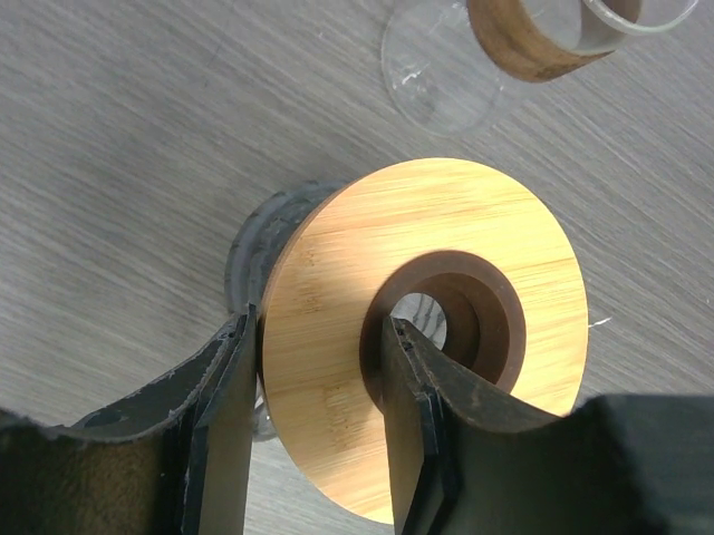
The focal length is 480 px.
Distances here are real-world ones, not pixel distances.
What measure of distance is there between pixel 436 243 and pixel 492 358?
0.156 ft

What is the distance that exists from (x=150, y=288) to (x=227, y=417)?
0.538 feet

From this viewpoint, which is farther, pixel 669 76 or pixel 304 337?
pixel 669 76

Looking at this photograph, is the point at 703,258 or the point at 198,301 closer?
the point at 198,301

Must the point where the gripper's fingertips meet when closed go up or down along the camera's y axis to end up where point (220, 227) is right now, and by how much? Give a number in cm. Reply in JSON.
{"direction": "up", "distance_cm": 4.0}

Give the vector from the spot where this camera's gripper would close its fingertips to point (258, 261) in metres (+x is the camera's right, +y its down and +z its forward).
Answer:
(-0.040, -0.022, 0.096)

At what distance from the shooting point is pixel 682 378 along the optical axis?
0.381 meters

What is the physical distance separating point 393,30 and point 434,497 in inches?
10.82

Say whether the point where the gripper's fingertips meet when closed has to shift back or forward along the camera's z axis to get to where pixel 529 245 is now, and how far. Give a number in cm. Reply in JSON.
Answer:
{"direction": "forward", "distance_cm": 1.9}

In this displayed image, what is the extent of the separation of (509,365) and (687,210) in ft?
0.998

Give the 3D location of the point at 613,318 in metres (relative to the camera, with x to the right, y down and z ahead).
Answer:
(0.184, 0.037, 0.355)

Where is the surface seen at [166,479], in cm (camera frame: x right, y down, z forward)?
(-2.6, 2.9, 6.3)

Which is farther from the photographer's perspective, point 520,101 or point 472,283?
point 520,101

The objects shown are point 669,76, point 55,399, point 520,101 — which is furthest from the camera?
point 669,76

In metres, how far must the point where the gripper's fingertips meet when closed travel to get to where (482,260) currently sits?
0.057

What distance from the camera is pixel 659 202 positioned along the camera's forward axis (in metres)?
0.370

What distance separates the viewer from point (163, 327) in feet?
0.799

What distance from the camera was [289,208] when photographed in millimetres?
255

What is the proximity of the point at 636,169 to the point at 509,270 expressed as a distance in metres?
0.260

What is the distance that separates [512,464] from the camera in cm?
5.1

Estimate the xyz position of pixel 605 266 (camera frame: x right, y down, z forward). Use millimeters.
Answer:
(177, 0, 351)

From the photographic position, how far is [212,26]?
251 millimetres

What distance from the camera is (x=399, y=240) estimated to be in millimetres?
150

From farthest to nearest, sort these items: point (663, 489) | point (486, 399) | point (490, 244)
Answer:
point (490, 244)
point (486, 399)
point (663, 489)

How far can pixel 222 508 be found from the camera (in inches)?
3.84

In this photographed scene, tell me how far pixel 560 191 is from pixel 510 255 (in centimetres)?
19.9

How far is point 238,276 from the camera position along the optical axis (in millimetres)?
251
